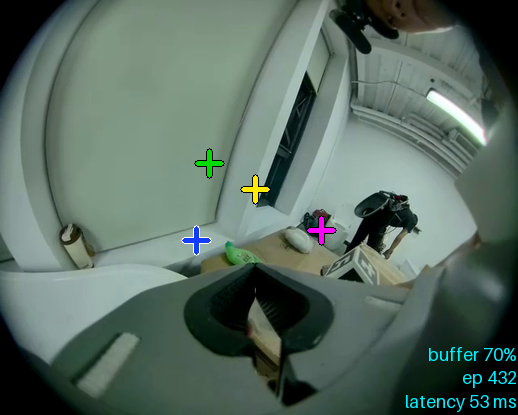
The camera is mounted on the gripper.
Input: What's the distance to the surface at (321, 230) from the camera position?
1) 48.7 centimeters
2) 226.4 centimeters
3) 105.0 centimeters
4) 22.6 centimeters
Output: 2)
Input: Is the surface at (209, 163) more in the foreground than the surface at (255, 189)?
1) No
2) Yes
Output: 2)
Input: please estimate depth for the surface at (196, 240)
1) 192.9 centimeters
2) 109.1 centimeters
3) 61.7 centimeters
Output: 3)
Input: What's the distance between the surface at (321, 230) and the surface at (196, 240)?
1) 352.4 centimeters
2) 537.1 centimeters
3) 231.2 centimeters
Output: 3)
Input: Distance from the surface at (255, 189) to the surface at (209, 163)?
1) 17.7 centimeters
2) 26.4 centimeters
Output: 2)
